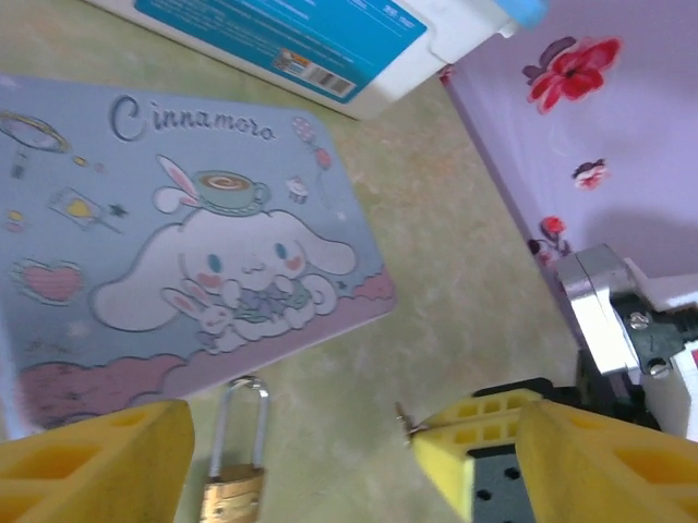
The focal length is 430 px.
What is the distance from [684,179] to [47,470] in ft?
2.167

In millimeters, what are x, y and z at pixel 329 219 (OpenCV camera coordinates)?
(-10, -22, 231)

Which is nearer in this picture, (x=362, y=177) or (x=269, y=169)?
(x=269, y=169)

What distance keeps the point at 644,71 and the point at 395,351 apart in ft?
1.594

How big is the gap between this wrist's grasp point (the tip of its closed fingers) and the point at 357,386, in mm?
209

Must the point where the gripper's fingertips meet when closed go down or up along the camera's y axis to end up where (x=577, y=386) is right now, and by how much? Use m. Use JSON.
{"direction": "down", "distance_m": 0.032}

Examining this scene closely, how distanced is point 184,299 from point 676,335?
17.2cm

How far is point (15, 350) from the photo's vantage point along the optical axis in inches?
4.83

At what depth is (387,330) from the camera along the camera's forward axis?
338mm

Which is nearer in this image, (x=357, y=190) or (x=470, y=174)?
(x=357, y=190)

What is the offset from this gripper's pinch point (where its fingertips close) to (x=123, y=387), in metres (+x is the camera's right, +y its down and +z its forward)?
(-0.074, 0.011, 0.042)

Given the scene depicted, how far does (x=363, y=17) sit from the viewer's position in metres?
0.307

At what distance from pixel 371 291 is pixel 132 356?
4.84 inches

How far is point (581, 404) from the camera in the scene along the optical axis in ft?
0.627

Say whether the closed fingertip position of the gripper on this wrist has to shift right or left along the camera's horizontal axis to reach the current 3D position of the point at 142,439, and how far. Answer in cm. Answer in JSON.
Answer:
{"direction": "left", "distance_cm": 3.6}

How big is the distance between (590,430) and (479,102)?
660 mm

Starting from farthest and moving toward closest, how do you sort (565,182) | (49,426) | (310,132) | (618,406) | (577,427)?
1. (565,182)
2. (310,132)
3. (618,406)
4. (49,426)
5. (577,427)

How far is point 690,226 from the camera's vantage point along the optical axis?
0.528 meters

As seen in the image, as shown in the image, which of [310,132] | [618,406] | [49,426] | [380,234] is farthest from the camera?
[380,234]

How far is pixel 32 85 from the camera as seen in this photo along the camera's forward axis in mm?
154

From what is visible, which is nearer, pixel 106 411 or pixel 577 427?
pixel 577 427

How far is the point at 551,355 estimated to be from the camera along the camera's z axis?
0.505 metres

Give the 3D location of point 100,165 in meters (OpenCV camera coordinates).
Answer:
(-0.093, -0.036, 0.160)

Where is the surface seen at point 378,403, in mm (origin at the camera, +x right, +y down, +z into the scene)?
(21, 101, 303)

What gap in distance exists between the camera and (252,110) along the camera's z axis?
224mm

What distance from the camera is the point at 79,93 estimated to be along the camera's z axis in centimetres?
16.5

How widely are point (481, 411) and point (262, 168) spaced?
16.1 centimetres
